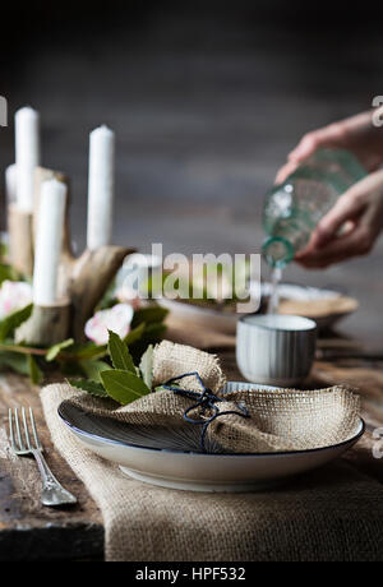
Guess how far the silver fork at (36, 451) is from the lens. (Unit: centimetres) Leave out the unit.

97.0

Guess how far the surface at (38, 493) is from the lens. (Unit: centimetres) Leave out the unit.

90.1

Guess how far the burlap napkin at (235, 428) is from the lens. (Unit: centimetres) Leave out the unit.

88.7

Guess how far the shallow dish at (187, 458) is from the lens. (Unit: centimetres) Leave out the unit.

86.2

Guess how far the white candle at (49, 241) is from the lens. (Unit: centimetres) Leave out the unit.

121.0

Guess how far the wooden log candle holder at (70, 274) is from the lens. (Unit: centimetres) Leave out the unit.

129.1

